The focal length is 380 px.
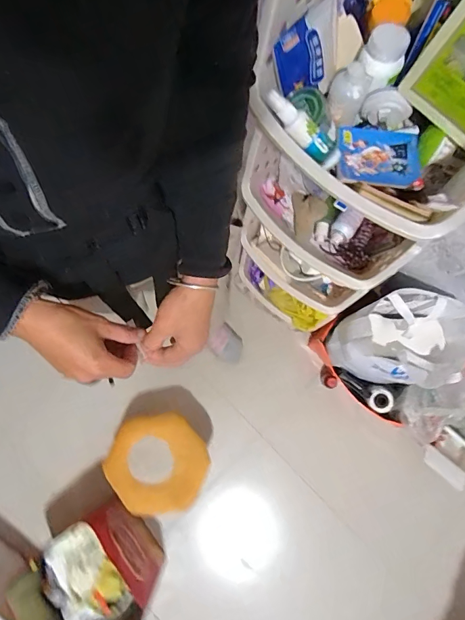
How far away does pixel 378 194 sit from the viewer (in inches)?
17.59

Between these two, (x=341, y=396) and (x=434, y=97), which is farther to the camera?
(x=341, y=396)

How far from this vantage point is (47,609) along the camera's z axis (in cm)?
97.1

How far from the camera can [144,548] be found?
1.05 m

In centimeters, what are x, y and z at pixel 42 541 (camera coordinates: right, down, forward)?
(-55.5, 67.7, 110.6)

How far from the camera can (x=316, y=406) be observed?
1.18 metres

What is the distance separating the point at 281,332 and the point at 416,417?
0.48 m

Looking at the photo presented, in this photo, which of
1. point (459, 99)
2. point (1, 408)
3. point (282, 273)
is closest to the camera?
point (459, 99)

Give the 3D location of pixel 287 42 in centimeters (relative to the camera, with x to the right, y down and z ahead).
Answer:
(6.4, -31.1, 43.9)

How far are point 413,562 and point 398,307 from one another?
2.629 feet

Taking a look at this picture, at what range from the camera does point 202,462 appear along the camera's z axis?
100.5 cm

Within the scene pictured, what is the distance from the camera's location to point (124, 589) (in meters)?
0.95

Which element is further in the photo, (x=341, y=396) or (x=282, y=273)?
(x=341, y=396)

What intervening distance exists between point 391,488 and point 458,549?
0.797ft

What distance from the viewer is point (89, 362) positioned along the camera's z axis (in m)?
0.36

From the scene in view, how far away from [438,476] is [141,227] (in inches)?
46.08

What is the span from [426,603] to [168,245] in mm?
1285

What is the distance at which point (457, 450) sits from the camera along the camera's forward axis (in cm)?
112.8

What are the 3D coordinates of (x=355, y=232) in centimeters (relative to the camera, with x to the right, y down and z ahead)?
(23.0, -14.5, 70.7)

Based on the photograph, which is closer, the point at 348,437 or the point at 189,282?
the point at 189,282

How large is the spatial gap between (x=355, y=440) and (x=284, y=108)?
1.00 m

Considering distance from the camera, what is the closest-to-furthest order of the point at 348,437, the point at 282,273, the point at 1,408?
the point at 282,273 → the point at 348,437 → the point at 1,408

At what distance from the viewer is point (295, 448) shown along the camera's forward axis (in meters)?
1.17
